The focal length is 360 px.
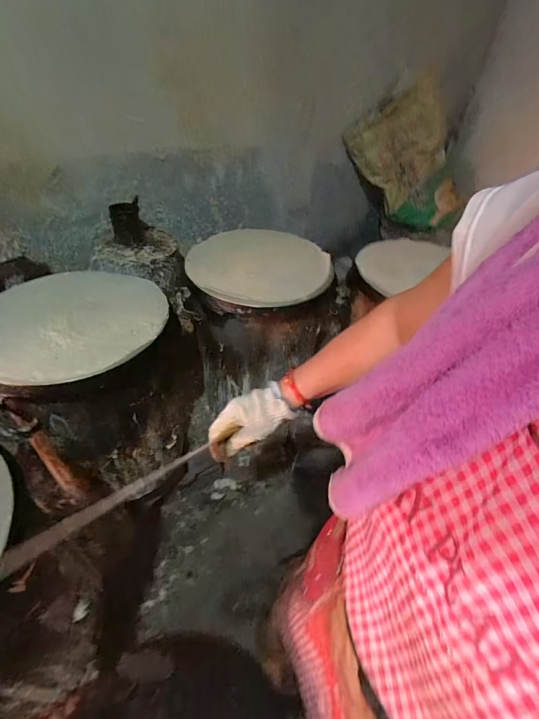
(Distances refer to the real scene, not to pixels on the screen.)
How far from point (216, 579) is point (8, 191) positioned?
1.417 metres

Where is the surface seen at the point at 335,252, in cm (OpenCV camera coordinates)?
(43.7, -70.9, 235.1)

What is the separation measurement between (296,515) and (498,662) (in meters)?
1.329

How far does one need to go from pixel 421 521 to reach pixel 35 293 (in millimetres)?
860

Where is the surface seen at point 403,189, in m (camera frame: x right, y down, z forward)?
(0.661, -0.837, 1.750)

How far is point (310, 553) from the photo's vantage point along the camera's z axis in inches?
19.94

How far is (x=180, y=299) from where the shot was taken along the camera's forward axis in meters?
1.004

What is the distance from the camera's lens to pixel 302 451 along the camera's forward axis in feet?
4.879

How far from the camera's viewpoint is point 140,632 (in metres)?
1.071

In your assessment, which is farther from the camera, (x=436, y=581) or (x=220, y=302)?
(x=220, y=302)

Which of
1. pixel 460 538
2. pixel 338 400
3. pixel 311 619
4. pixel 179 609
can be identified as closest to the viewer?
pixel 460 538

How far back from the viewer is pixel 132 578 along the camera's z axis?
1153 mm

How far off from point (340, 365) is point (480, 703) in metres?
0.354

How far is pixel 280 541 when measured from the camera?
4.401 feet

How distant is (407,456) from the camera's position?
0.201 metres

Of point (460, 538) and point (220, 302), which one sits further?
point (220, 302)

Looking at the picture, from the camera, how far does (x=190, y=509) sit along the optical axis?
1.341 m

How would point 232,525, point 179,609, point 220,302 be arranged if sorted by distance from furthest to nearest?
1. point 232,525
2. point 179,609
3. point 220,302

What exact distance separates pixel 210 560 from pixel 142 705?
394mm

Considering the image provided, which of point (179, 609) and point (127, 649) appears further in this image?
point (179, 609)

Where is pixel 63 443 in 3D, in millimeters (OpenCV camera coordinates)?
(-434, 177, 748)

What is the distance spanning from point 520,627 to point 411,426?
0.321 feet

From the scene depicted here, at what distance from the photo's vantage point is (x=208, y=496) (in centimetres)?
138.4
